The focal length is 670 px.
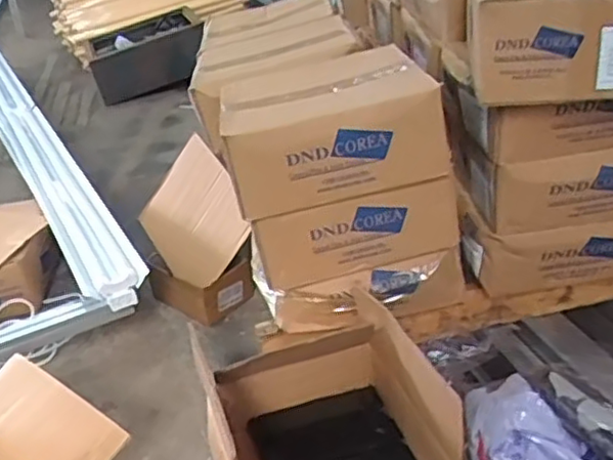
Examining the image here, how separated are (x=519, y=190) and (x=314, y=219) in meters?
0.324

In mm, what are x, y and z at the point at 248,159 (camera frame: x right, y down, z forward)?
(-79, -96, 909)

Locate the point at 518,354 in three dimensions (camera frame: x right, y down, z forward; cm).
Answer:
(35.7, 21.1, 114.7)

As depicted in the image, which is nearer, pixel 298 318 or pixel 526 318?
pixel 298 318

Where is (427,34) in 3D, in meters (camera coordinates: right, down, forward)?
(0.222, -0.359, 1.234)

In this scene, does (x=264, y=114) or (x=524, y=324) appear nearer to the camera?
(x=264, y=114)

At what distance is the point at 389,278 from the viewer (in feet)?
3.450

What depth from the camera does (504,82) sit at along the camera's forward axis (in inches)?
35.10

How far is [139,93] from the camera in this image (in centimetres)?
252.5

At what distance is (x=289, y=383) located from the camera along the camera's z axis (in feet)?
3.693

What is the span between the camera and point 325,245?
100.0cm

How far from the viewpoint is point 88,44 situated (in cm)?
260.6

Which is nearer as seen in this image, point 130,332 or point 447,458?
point 447,458

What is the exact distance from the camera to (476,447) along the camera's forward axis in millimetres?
979

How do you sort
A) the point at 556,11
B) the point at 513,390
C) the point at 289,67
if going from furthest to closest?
the point at 289,67
the point at 513,390
the point at 556,11

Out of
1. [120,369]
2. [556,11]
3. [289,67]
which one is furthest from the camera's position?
[120,369]

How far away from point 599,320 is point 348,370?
477mm

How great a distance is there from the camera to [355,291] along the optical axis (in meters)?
1.055

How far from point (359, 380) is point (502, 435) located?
269mm

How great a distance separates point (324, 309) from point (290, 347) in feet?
0.294

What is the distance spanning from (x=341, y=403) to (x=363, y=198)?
371 mm

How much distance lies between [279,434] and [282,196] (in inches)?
17.02

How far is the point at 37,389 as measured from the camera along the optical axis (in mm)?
1011
